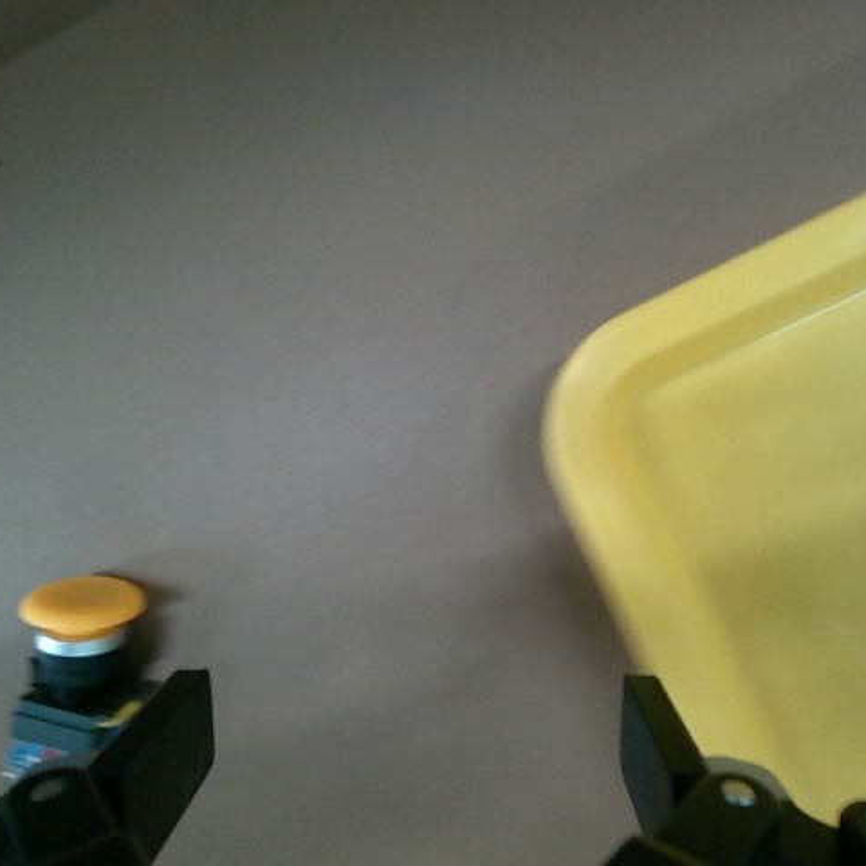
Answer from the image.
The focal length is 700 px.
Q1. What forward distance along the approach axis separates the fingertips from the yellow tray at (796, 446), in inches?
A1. about 2.5 in

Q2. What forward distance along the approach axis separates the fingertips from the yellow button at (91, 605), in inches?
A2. about 3.3 in

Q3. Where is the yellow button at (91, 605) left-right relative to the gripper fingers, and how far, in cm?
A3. left 12.3 cm

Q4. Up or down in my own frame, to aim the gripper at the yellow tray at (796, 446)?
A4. up

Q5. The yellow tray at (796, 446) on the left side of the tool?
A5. no

